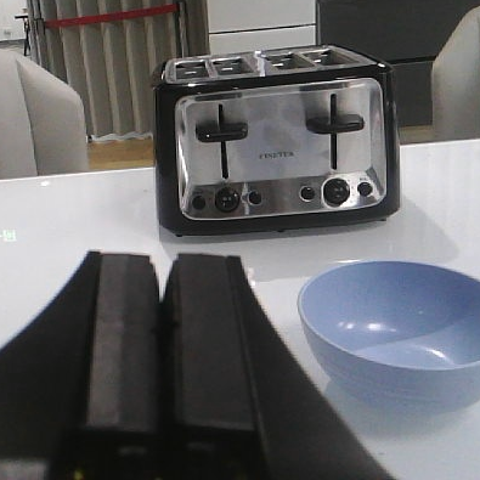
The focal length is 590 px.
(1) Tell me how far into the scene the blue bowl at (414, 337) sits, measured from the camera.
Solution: Its depth is about 17.2 inches.
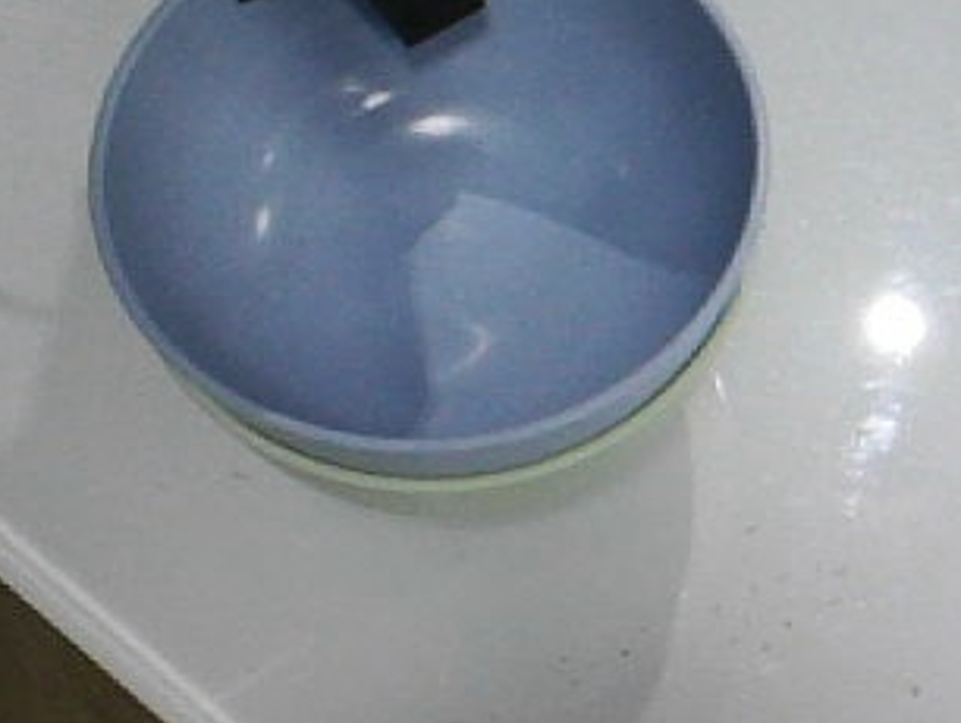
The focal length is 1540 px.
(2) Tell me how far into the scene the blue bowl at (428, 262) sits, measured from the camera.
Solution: Its depth is about 14.9 inches.
